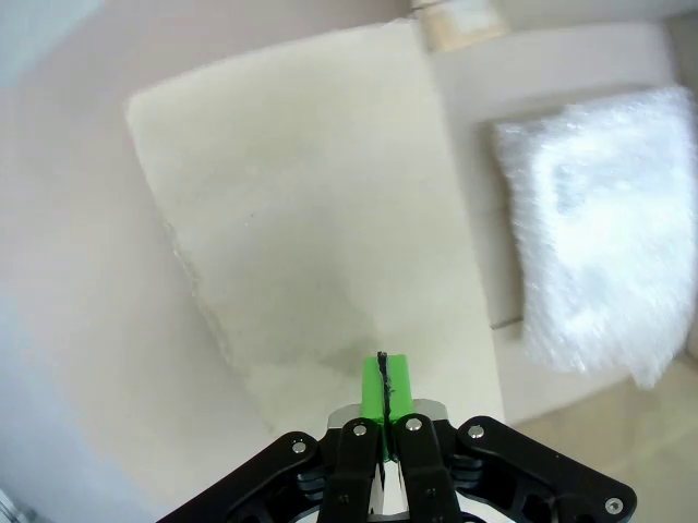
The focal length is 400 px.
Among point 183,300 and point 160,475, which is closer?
point 183,300

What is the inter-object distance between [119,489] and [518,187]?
0.603 meters

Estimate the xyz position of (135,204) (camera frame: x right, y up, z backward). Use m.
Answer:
(-0.175, 0.051, -0.294)

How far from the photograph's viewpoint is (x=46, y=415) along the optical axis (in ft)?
1.294

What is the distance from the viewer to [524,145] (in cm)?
24.7

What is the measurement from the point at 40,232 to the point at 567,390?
54.5 centimetres

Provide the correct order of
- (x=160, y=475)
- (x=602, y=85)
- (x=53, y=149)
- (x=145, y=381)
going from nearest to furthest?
(x=602, y=85)
(x=53, y=149)
(x=145, y=381)
(x=160, y=475)

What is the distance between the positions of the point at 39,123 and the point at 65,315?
196 millimetres

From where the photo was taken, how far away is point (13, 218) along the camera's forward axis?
11.99 inches

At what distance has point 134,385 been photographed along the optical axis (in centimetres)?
35.8

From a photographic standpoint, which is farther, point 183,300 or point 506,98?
point 183,300

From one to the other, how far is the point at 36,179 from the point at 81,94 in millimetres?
98

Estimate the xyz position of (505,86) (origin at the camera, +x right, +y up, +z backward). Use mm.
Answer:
(116, 130, -250)

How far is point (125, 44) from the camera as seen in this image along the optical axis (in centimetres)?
24.8

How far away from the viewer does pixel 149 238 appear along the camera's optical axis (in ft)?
0.997

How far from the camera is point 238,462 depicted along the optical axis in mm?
384

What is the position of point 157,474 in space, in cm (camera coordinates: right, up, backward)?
(-23.5, -26.1, -40.6)

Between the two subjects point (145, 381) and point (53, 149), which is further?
point (145, 381)

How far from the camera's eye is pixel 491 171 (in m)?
0.273

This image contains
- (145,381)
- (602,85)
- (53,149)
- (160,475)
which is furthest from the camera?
(160,475)

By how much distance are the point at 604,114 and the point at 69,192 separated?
1.459 feet

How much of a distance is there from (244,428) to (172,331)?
0.402 feet

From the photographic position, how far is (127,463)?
40.5 cm
